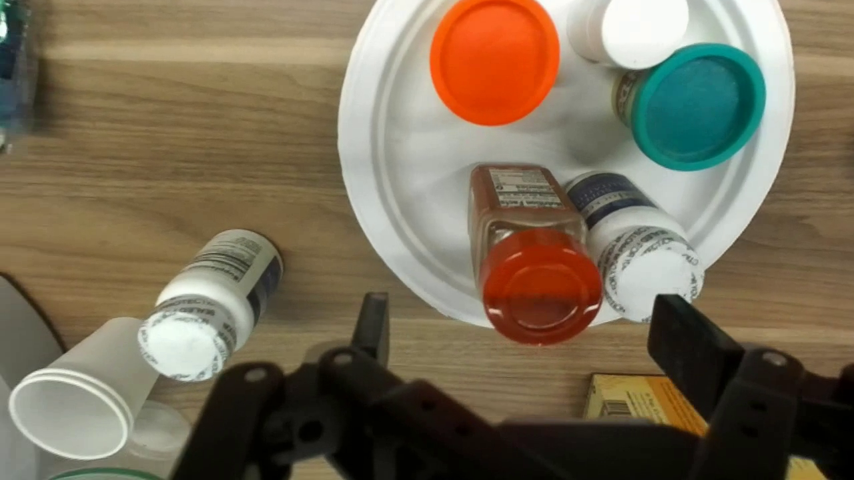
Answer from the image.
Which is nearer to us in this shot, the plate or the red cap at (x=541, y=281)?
the red cap

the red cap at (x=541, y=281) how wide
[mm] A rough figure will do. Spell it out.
forty-two millimetres

